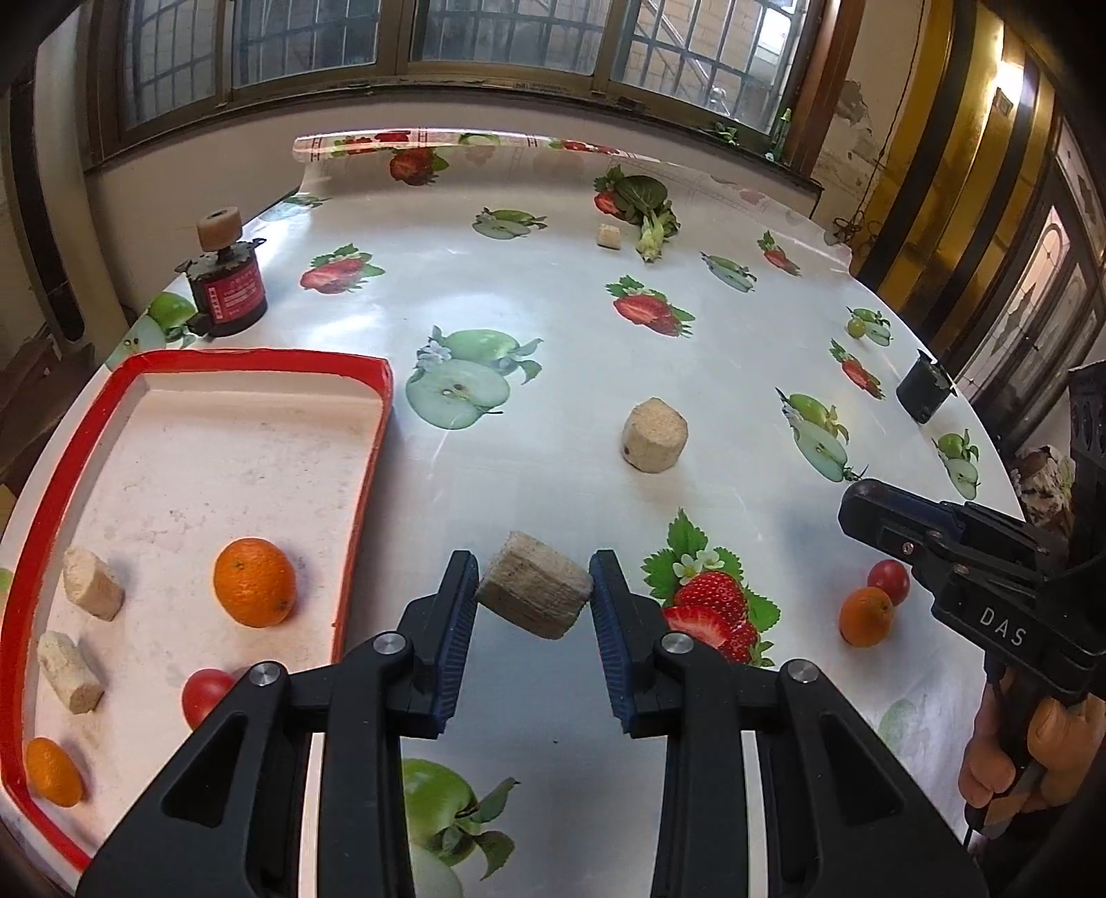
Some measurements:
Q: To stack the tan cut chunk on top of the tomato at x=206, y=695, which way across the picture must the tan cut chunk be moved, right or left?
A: left
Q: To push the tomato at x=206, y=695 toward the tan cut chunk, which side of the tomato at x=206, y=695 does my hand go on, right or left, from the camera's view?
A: left
